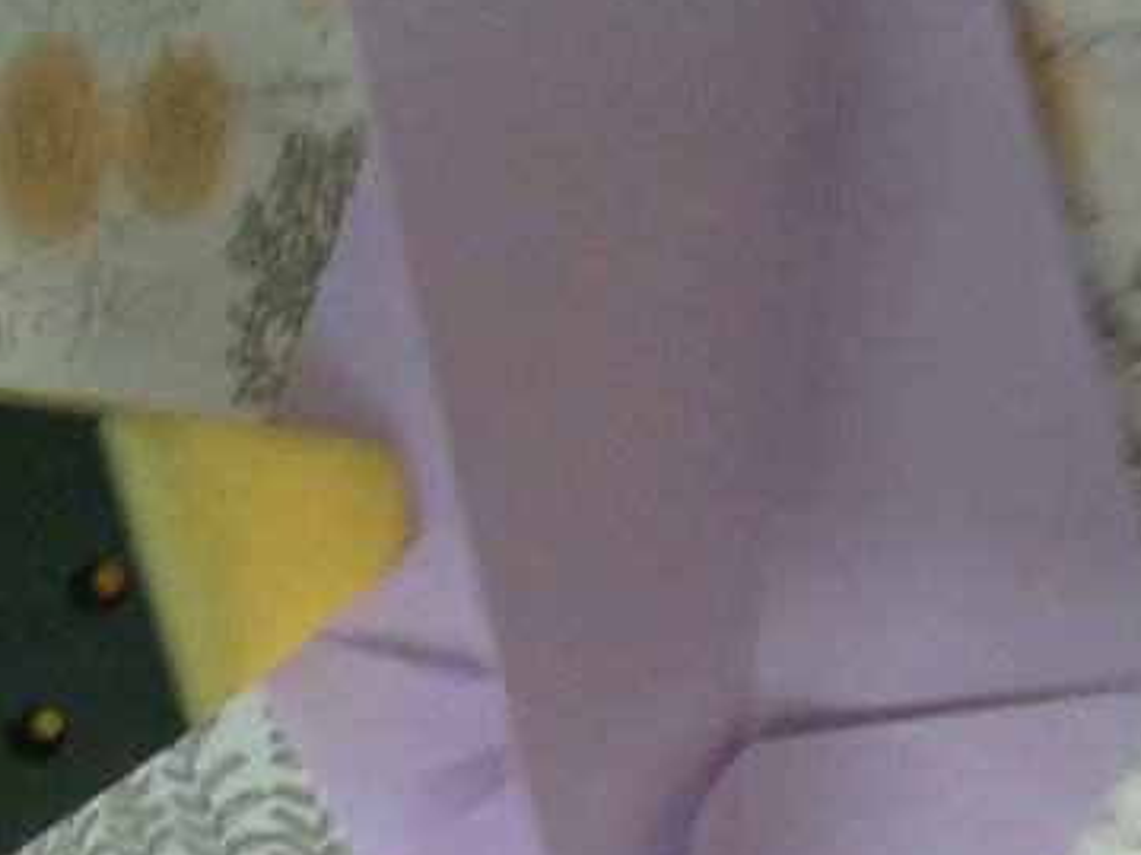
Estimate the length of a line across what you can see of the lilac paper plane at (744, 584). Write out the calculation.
Real size ≈ 11.8 cm
Endpoints: (277, 708), (1128, 483)
Size in the image = √((1128 − 277)² + (708 − 483)²) = 880 px
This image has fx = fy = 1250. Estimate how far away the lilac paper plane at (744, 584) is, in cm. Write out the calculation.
Depth = focal length × real size / size in the image = 1250 × 11.8 / 880 = 16.8 cm
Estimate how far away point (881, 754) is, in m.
0.15
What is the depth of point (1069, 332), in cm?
14.2
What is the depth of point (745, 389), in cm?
15.5
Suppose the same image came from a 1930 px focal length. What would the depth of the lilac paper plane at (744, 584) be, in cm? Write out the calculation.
Depth = focal length × real size / size in the image = 1930 × 11.8 / 880 = 25.9 cm
